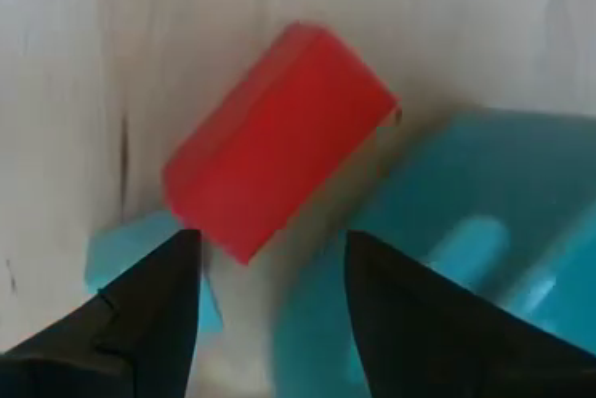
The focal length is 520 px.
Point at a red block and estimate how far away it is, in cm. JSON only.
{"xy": [277, 138], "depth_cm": 13.9}
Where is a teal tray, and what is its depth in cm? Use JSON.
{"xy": [543, 270], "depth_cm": 10.3}
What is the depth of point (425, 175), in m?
0.161
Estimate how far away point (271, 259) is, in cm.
18.2
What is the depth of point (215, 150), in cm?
14.1
